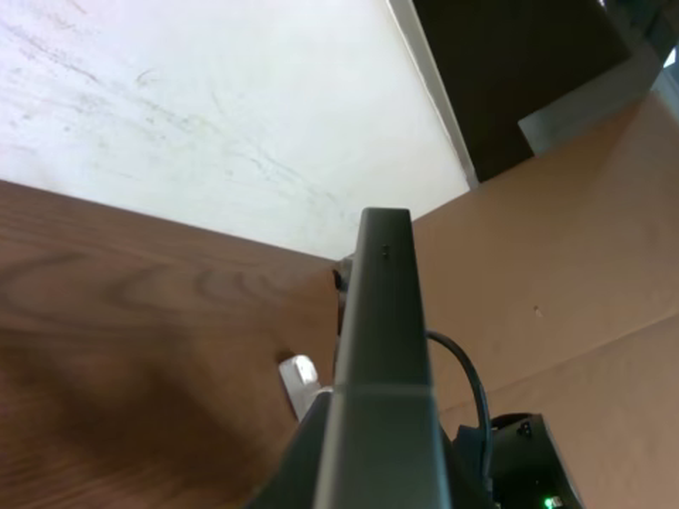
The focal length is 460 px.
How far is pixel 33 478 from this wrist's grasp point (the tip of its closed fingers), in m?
0.335

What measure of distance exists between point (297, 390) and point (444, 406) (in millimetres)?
460

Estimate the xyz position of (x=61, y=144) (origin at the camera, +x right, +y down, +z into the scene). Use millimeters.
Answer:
(-235, -93, 405)

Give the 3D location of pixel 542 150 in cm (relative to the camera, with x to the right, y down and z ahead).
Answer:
(44.4, -22.7, 97.2)

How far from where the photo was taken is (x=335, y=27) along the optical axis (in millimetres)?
400

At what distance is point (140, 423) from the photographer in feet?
1.382

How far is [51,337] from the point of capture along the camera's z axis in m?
0.386

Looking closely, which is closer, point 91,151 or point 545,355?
point 91,151

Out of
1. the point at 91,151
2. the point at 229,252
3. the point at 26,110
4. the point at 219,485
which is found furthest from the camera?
the point at 229,252

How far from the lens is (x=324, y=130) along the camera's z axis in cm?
55.0

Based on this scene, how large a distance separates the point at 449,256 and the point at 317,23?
2.378ft

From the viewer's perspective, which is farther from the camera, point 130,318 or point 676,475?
point 676,475

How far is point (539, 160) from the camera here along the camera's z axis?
97.2 cm

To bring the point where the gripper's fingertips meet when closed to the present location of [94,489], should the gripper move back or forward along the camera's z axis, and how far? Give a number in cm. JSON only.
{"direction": "forward", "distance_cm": 26.2}

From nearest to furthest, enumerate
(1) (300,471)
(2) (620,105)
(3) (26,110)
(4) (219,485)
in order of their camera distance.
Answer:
(1) (300,471) → (3) (26,110) → (4) (219,485) → (2) (620,105)

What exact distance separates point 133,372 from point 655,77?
3.555 ft

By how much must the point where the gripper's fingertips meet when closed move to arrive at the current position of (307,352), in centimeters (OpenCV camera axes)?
(-5.8, 13.1, 68.3)

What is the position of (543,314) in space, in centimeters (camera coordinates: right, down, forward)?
(42.4, 12.5, 92.1)

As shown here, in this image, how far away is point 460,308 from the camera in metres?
0.999

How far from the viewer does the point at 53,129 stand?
38.7cm

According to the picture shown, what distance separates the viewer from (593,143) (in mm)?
928

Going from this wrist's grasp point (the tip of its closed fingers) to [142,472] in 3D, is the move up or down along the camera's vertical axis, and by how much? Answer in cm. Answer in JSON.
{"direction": "down", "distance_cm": 15.1}

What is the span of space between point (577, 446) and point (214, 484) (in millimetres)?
717

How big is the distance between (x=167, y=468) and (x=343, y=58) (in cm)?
41.4

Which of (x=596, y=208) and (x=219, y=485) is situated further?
(x=596, y=208)

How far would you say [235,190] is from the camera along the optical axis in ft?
1.981

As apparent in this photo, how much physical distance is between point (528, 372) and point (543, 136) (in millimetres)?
511
